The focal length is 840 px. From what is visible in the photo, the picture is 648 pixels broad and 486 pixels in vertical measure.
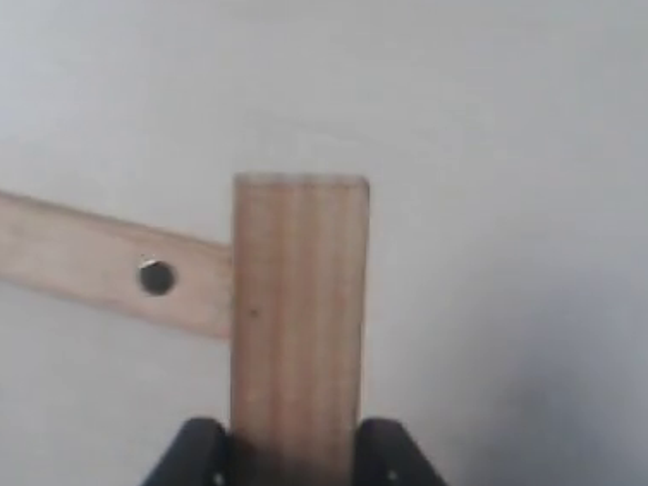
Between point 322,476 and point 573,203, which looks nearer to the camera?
point 322,476

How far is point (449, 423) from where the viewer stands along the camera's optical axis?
16.9cm

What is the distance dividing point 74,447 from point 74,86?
75mm

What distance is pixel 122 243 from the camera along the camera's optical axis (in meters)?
0.167

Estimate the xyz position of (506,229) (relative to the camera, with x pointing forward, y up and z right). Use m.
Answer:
(0.167, 0.003, 0.036)

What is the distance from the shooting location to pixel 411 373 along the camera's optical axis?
0.169 meters

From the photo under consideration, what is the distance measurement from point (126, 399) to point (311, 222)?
9.4cm

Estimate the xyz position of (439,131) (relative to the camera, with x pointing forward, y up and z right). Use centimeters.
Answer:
(16.8, 2.2, 2.3)

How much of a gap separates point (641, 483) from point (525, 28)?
91mm

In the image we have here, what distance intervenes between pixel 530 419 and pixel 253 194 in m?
0.094

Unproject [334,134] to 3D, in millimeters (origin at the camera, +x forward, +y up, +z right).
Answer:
(170, 22, 2)

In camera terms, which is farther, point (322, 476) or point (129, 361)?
point (129, 361)

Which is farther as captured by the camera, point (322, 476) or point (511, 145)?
point (511, 145)

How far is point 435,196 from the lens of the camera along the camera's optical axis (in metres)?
0.168

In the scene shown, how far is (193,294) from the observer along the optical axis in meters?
0.165

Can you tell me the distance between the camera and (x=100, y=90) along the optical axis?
0.570ft

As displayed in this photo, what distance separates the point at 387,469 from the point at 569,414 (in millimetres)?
84

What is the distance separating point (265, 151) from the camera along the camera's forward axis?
0.561 ft

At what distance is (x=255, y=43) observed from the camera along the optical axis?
171 mm

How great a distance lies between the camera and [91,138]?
174 millimetres

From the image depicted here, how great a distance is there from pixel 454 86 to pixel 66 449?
109 millimetres
